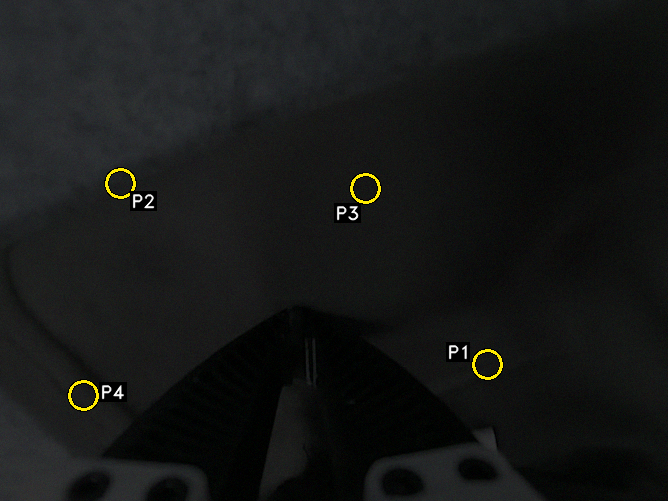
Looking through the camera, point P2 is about 4.3 in away.
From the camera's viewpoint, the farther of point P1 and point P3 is point P1.
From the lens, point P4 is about 5.3 in away.
